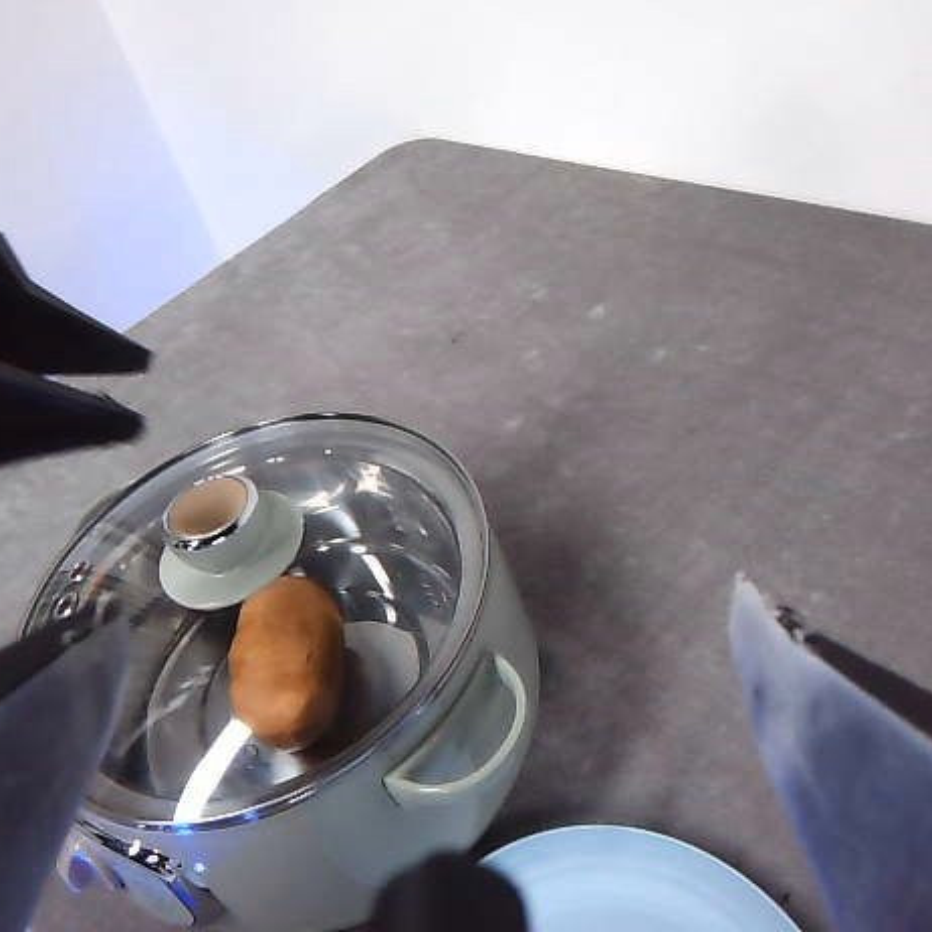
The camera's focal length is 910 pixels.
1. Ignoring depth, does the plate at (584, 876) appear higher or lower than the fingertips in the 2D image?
Lower
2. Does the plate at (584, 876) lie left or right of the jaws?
Right
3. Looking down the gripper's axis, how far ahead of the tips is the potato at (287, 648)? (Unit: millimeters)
271 millimeters
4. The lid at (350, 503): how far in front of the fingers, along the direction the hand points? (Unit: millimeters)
363 millimeters
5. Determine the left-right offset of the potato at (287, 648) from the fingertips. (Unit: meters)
0.073 meters to the left
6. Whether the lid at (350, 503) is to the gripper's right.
No
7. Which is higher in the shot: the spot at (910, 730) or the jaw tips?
The jaw tips
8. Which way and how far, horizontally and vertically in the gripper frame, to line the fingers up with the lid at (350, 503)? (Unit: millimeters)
49 millimeters to the left, then 150 millimeters down
